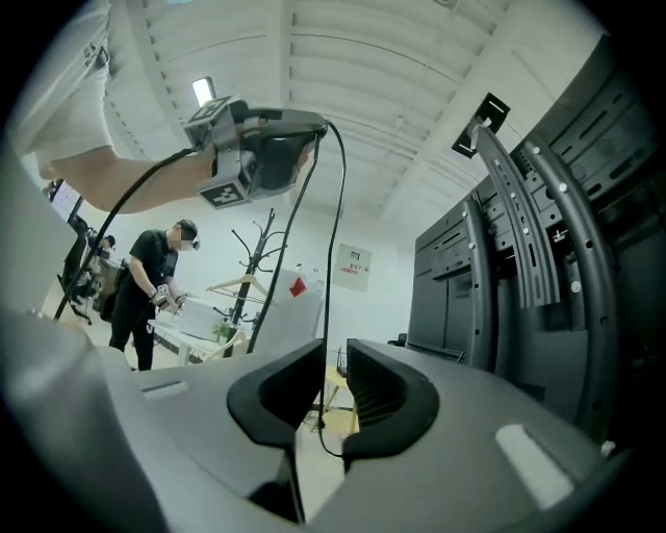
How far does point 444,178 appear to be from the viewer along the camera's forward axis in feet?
5.18

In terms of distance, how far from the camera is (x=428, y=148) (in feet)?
3.93

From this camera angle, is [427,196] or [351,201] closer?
[427,196]

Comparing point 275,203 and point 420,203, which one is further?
point 275,203

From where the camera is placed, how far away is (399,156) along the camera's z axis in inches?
60.09

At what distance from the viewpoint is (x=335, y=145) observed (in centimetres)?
157.4

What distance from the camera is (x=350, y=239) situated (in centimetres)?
222.4

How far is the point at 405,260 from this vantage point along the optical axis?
2.28 metres

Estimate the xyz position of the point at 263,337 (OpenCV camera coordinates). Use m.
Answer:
(-0.667, 0.685, 1.309)

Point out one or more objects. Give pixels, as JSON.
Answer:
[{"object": "cable", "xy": [339, 208]}, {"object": "standing person", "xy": [146, 292]}]

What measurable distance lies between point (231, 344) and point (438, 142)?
2.18 meters

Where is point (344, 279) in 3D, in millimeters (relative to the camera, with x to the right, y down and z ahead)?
(122, 200, 2025)

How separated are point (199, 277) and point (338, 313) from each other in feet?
6.91

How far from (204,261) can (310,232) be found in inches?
67.42

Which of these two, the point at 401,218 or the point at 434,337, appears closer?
the point at 434,337

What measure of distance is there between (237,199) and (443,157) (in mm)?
2075

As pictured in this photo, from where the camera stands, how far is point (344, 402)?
1.53 meters

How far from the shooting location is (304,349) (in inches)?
3.42
